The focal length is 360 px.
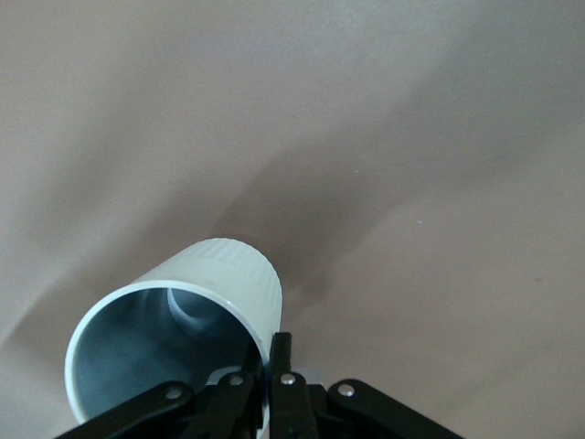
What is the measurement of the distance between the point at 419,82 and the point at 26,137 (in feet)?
0.858

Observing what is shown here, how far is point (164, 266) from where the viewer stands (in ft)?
0.516

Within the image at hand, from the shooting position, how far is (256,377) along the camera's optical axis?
125 mm

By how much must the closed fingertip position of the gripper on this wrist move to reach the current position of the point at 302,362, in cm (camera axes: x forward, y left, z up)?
(11.3, -1.7, -5.2)

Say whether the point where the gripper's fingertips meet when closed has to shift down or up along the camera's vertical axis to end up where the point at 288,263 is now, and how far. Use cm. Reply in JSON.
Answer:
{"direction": "up", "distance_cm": 2.9}

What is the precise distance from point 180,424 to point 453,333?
228mm

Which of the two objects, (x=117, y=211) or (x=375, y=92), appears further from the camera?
(x=117, y=211)

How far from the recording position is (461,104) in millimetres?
221

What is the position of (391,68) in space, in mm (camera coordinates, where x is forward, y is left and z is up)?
(217, -60, 94)

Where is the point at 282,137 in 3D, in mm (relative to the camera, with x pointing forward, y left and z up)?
(232, 8, 54)

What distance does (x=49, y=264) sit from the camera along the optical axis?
0.873ft

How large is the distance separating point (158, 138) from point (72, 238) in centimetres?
10.3

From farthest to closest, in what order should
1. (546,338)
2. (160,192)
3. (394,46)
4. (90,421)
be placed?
(546,338)
(160,192)
(394,46)
(90,421)

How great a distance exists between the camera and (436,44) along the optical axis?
0.212 m

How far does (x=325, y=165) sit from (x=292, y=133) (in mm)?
31

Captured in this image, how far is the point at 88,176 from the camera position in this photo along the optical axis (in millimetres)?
244

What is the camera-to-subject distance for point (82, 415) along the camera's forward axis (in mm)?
141

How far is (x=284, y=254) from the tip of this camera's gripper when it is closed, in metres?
0.095

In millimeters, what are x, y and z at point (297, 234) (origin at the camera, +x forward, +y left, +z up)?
(248, -2, -10)

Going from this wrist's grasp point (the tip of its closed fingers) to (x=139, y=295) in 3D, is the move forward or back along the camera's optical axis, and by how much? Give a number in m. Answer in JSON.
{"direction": "forward", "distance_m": 0.029}

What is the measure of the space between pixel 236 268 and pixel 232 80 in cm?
12.1

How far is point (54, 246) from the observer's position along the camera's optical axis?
0.261 m

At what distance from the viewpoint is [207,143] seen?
232 mm

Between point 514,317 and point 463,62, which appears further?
point 514,317

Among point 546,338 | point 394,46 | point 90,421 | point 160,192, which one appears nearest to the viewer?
point 90,421

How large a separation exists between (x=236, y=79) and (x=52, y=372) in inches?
11.25

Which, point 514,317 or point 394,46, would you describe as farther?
point 514,317
